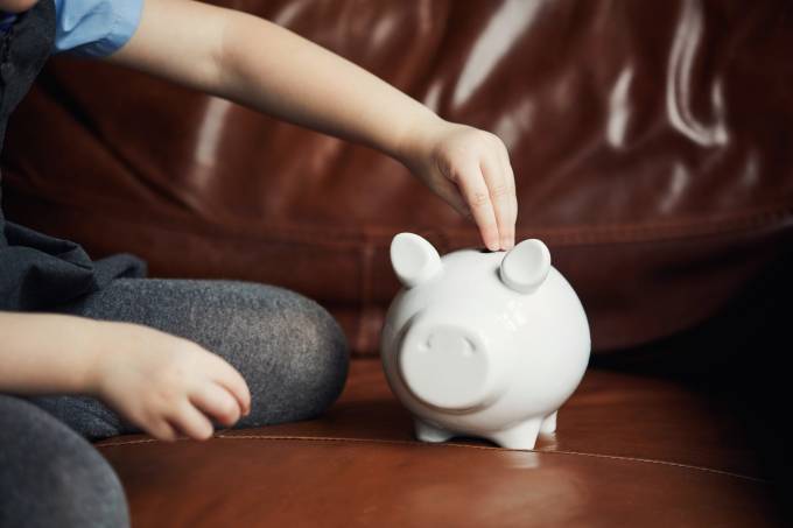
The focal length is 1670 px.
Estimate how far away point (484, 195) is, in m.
1.211
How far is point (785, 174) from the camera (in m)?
1.454
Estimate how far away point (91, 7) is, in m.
1.308
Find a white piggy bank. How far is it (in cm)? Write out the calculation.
Location: (482, 340)
Edges: (391, 243), (554, 429)
Span in the image = √((554 − 391)² + (429 − 243)²) = 247 px
True span ≈ 17.0 cm
Distance from the camera = focal length × true span ÷ span in the image = 1670 × 17.0 ÷ 247 = 114.9 cm
